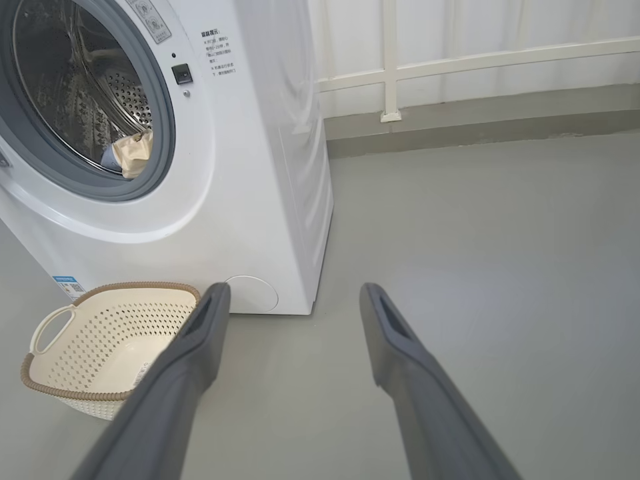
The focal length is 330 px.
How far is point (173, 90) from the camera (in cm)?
42.2
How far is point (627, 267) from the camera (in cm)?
56.6
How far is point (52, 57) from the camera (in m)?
0.635
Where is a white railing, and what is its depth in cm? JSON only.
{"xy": [395, 72], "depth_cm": 105.4}
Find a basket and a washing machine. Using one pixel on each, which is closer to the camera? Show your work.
Basket: pixel (87, 369), depth ≈ 62.1 cm
Washing machine: pixel (7, 85), depth ≈ 50.0 cm
Compare the depths: 50.0 < 62.1
Closer: washing machine
